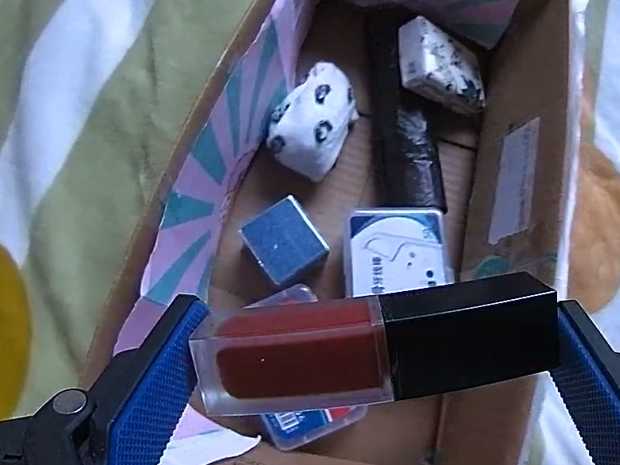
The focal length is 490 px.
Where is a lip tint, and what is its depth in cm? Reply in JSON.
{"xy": [375, 356], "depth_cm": 10.4}
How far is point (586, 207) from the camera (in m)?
0.332
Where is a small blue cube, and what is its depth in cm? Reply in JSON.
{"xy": [284, 249], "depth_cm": 25.0}
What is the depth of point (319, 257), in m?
0.253
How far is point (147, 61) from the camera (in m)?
0.308
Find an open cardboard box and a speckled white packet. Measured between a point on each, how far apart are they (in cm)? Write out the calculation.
Open cardboard box: at (525, 132), depth ≈ 26.6 cm
Speckled white packet: at (441, 62), depth ≈ 29.8 cm
Gap in the image plane ≈ 6.3 cm
Depth gap = 29.8 - 26.6 = 3.2 cm
Straight-line distance = sqrt(gap in the image plane^2 + depth gap^2) = sqrt(6.3^2 + 3.2^2) = 7.1 cm
